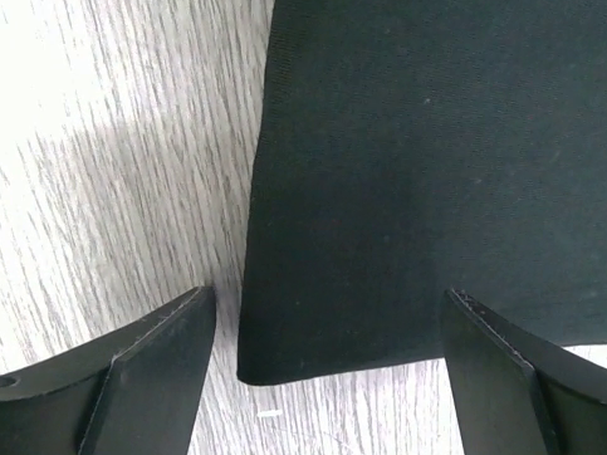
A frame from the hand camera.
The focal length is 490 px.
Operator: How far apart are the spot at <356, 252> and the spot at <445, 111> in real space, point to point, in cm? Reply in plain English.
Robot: The 3D distance between the spot at <356, 252> and the spot at <445, 111> comes to 5 cm.
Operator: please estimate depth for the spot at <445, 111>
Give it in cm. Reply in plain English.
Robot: In this image, the depth of the spot at <445, 111> is roughly 15 cm.
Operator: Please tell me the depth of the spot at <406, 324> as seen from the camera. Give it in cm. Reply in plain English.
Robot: The camera's distance to the spot at <406, 324> comes out to 18 cm.
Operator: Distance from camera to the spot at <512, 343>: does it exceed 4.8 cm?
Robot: yep
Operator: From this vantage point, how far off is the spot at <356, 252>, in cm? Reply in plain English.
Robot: Measured from the camera, the spot at <356, 252> is 16 cm away.
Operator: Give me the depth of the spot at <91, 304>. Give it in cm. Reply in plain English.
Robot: The spot at <91, 304> lies at roughly 15 cm from the camera.
